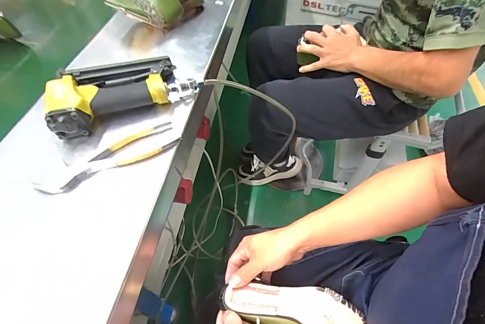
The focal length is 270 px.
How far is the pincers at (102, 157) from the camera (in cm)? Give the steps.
Edges: (38, 191), (179, 135)
True size ≈ 22.0 cm
Size in the image = sqrt((179 - 38)^2 + (191 - 135)^2) = 152 px
Distance = focal length * true size / size in the image = 270 * 22.0 / 152 = 39.1 cm
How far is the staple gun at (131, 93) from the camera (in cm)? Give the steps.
Edges: (45, 117), (174, 66)
True size ≈ 23.2 cm
Size in the image = sqrt((174 - 45)^2 + (117 - 66)^2) = 139 px
Distance = focal length * true size / size in the image = 270 * 23.2 / 139 = 45.1 cm
